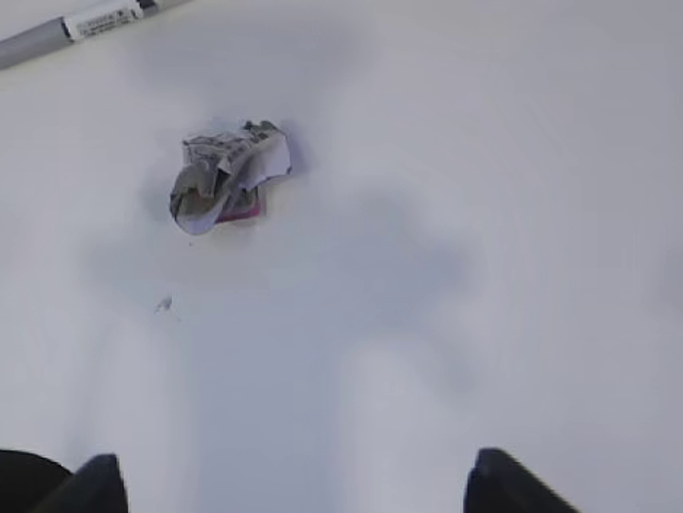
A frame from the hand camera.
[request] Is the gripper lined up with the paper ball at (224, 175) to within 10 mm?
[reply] No.
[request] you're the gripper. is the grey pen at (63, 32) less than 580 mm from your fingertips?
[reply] Yes.
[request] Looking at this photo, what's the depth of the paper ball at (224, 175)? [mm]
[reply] 293
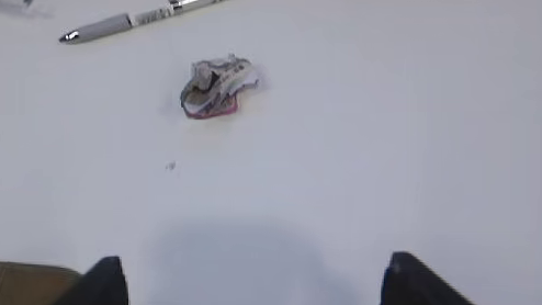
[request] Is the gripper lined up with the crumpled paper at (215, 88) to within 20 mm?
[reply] No.
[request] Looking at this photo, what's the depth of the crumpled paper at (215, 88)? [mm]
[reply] 354
